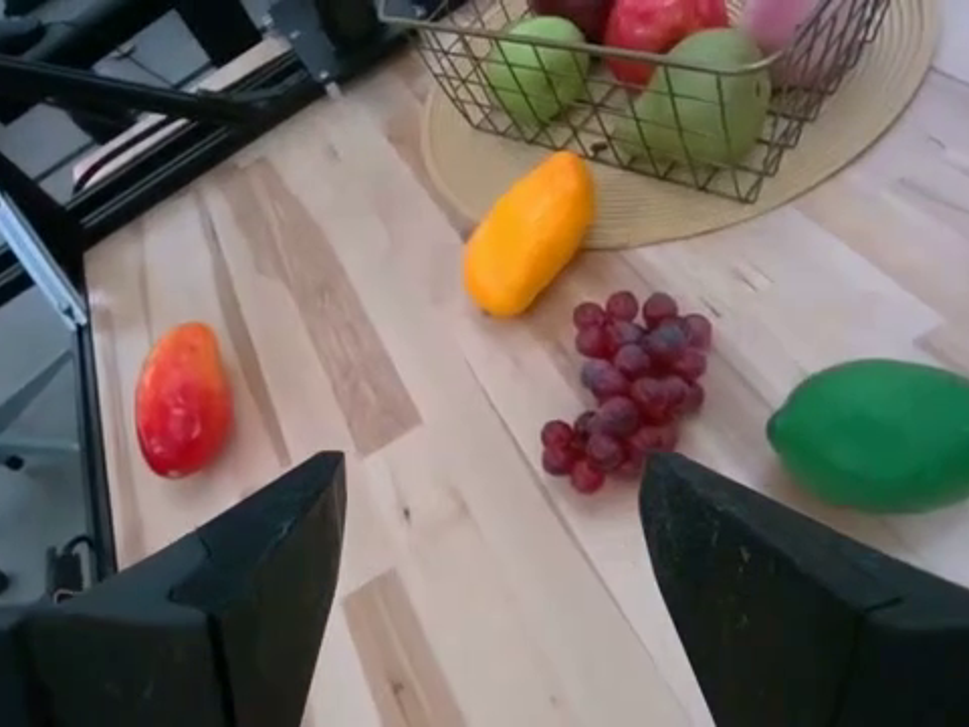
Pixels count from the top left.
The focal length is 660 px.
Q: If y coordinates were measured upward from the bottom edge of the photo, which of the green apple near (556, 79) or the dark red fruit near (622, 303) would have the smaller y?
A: the dark red fruit
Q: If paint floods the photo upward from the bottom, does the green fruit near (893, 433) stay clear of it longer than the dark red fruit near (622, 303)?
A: no
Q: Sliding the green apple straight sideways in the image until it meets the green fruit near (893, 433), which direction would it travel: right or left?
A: right
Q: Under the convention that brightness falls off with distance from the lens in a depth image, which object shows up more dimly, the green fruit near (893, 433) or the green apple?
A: the green apple
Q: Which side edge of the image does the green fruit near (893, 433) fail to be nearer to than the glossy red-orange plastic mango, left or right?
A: left
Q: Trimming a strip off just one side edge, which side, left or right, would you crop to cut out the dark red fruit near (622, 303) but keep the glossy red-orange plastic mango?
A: right
